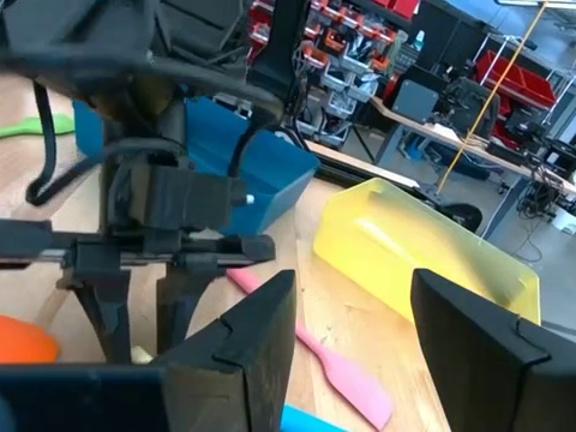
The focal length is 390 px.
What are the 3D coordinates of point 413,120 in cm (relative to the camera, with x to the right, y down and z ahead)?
(74.2, -56.3, 223.1)

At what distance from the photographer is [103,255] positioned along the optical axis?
0.757ft

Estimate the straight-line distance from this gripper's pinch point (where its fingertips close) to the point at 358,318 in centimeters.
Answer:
29.5

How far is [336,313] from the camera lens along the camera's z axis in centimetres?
37.8

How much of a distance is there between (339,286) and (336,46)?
1950 mm

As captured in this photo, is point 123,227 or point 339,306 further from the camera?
point 339,306

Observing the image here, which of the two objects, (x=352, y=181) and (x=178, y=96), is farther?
(x=352, y=181)

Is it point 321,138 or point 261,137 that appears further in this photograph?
point 321,138

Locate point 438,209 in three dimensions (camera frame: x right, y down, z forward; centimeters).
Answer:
(27.9, -1.2, 69.6)

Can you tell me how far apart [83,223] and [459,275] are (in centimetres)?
46.6

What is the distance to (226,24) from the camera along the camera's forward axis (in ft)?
0.830

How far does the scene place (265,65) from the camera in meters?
0.567

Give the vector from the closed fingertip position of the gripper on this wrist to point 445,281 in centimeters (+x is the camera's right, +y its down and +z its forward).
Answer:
(2.0, -0.3, -1.6)

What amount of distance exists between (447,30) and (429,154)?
5.535 feet

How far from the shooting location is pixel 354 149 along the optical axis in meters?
3.448

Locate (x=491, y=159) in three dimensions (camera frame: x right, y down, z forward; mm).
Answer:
(1313, -367, 2395)

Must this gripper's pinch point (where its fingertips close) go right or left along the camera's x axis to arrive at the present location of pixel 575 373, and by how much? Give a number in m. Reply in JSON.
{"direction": "right", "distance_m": 0.019}

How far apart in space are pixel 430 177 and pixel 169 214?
3.639 metres

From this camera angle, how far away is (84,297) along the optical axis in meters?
0.243

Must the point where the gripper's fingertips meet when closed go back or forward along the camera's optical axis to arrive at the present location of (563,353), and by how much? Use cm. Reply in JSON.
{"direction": "back", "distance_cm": 5.1}

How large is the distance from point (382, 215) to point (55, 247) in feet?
1.383

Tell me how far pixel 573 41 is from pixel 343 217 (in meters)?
5.706

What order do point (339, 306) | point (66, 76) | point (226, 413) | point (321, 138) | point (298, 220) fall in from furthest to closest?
point (321, 138)
point (298, 220)
point (339, 306)
point (66, 76)
point (226, 413)

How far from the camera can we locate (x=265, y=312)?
7.6cm

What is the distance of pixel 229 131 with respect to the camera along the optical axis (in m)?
0.570

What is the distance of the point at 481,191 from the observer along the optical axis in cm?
370.8

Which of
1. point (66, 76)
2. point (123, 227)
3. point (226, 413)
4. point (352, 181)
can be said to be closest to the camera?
point (226, 413)
